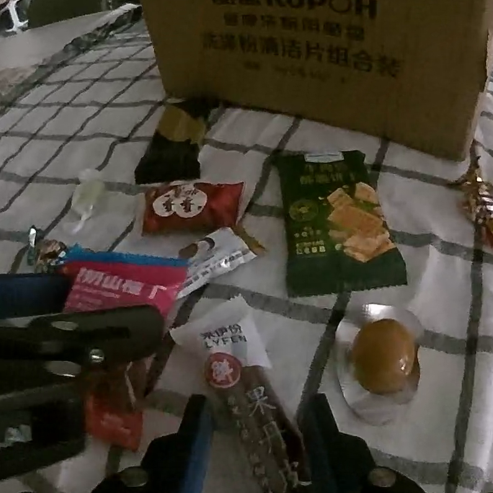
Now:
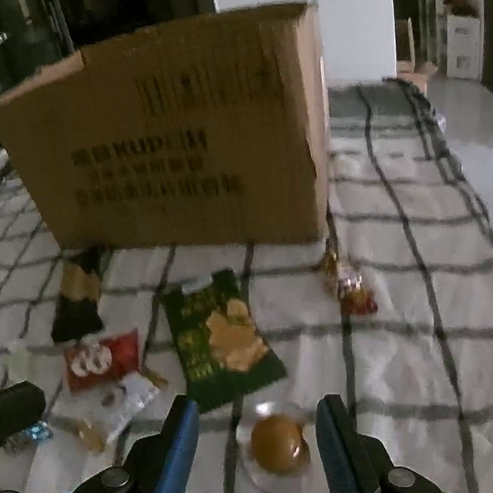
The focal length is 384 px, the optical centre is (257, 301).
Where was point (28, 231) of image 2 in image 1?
[131, 76]
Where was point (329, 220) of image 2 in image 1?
[473, 145]
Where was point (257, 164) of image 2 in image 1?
[425, 53]
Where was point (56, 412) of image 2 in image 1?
[119, 250]
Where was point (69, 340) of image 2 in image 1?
[154, 183]
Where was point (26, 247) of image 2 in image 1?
[125, 89]
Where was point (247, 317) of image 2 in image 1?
[376, 205]
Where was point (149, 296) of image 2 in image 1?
[261, 157]
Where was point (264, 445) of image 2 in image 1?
[369, 353]
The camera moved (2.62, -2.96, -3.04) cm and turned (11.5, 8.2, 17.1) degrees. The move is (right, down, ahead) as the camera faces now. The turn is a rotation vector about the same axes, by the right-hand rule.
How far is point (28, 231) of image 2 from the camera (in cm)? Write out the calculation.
Same point in image 1: (131, 76)
Lens distortion: too large to triangulate
Depth by eye ~ 35.9 cm
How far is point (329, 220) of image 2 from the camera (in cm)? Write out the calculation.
Same point in image 1: (473, 145)
Lens distortion: too large to triangulate
Depth by eye ~ 27.5 cm
